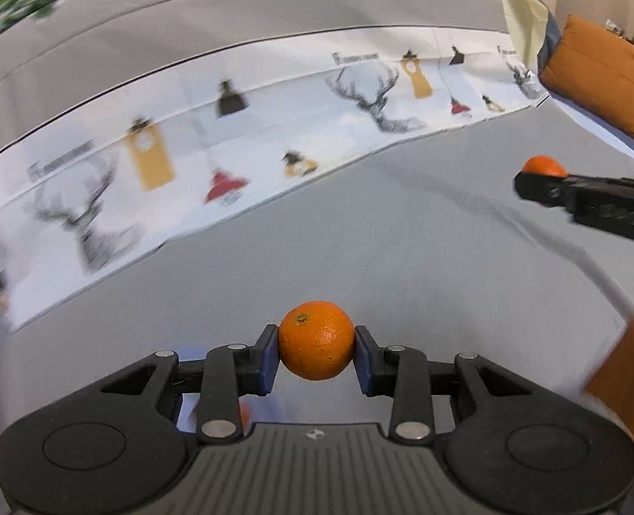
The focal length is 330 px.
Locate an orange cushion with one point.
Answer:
(607, 77)

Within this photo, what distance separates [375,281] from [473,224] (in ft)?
0.601

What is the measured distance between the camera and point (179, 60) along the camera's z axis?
0.450m

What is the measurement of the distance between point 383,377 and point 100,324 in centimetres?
41.1

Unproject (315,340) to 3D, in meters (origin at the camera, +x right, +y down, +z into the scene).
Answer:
(-0.001, 0.033, 0.127)

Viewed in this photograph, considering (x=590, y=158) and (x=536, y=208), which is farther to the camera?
(x=590, y=158)

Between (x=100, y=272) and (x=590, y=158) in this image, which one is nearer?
(x=100, y=272)

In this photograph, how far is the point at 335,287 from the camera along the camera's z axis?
15.36 inches

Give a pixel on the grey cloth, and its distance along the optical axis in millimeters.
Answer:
(416, 241), 431 millimeters

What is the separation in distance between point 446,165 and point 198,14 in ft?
1.715

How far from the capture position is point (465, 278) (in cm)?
38.2

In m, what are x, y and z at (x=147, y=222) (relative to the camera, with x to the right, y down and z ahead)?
(-0.276, -0.056, 0.484)

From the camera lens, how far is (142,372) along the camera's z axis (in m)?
0.082

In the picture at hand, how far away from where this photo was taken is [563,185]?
0.141 metres

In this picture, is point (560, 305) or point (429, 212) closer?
point (560, 305)

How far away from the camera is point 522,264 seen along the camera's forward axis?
1.257 feet

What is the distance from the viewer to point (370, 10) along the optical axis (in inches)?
22.11

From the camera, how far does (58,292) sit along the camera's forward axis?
40.0cm

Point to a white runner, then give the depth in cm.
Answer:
(257, 135), 56.3 cm

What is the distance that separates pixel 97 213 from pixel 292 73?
43.2 cm
